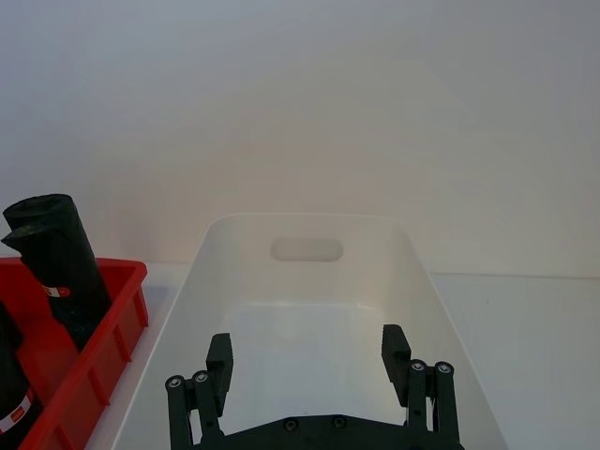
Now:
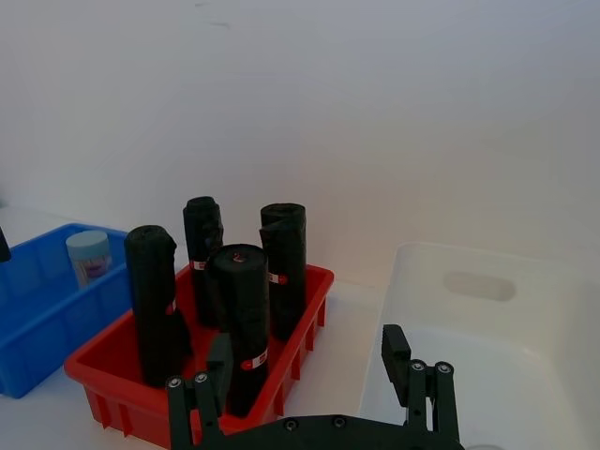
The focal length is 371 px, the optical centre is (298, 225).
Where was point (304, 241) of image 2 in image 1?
[83, 239]
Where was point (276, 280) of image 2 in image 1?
[55, 294]
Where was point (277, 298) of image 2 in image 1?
[64, 312]
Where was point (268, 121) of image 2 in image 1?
[30, 82]
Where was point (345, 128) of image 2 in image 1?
[133, 86]
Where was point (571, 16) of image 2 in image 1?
out of view
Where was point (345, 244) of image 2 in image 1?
[169, 222]
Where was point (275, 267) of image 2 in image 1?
[49, 279]
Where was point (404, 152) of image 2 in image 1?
[209, 109]
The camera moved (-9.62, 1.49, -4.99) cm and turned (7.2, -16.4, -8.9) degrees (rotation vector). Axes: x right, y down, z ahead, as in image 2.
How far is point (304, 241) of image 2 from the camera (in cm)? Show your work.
Same point in image 1: (83, 239)
Lens distortion: small
Without the rotation = (83, 239) rotated by (-7.2, 16.4, 8.9) degrees = (203, 260)
Disparity in x = 203 - 304 = -101 px
Pixels from centre = 203 - 298 = -95 px
Depth = (focal length * move right - pixels from centre * move ahead) / disparity = (371 * (-9.62) - (-95) * (-4.99)) / (-101) = (-3569.02 - 474.05) / (-101) = -4043.07 / (-101) = 40.0 cm
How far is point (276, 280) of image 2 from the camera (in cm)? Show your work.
Same point in image 1: (55, 294)
Lens distortion: small
Without the rotation = (55, 294) rotated by (-7.2, 16.4, 8.9) degrees = (172, 304)
Disparity in x = 172 - 276 = -104 px
Pixels from centre = 172 - 298 = -126 px
Depth = (focal length * move right - pixels from centre * move ahead) / disparity = (371 * (-9.62) - (-126) * (-4.99)) / (-104) = (-3569.02 - 628.74) / (-104) = -4197.76 / (-104) = 40.4 cm
